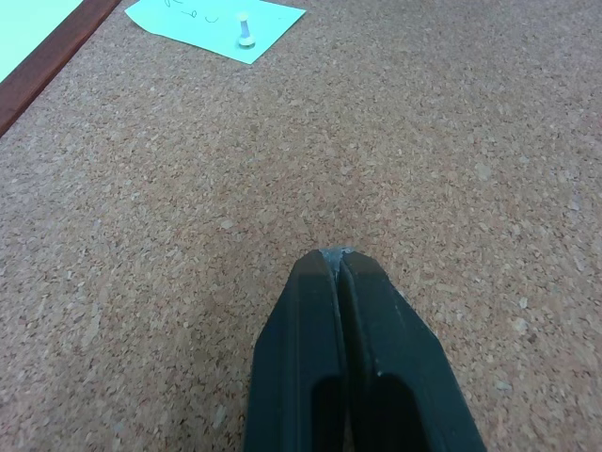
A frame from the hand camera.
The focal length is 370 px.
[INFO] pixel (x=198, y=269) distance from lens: 4 inches
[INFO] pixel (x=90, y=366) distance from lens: 4 inches
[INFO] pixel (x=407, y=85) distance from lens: 6 inches
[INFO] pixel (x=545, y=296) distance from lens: 4 inches
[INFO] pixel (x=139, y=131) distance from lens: 5 inches
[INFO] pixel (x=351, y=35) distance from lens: 7 inches
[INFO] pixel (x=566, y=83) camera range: 6 inches
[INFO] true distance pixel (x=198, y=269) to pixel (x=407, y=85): 4 inches
